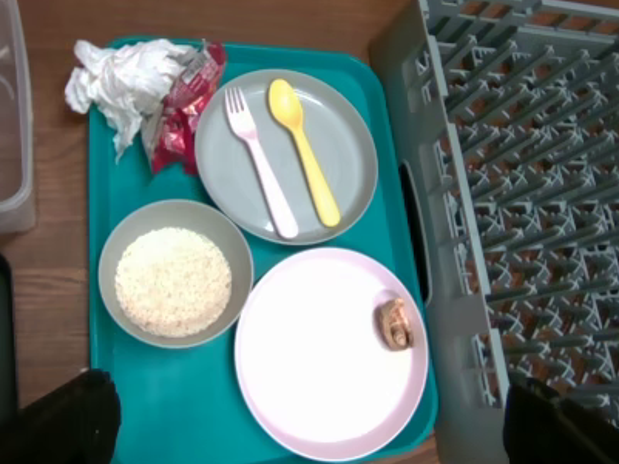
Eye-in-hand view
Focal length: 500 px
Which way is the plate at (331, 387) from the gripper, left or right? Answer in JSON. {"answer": "right"}
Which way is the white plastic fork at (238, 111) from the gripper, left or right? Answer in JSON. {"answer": "left"}
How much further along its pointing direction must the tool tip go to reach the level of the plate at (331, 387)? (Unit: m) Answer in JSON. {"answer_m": 0.271}
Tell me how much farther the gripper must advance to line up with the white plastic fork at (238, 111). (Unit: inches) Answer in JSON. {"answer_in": 16.6}
